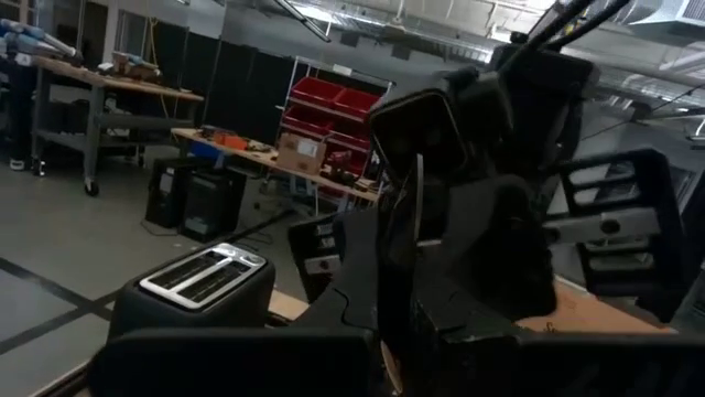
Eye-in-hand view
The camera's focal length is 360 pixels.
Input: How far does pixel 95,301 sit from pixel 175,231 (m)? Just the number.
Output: 1.12
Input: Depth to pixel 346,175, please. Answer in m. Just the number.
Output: 2.94
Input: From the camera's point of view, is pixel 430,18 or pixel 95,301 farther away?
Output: pixel 430,18
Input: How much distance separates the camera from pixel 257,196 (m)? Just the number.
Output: 4.21
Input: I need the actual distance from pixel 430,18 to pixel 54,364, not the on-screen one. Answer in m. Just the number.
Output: 4.42
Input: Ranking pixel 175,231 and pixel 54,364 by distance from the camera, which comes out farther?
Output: pixel 175,231
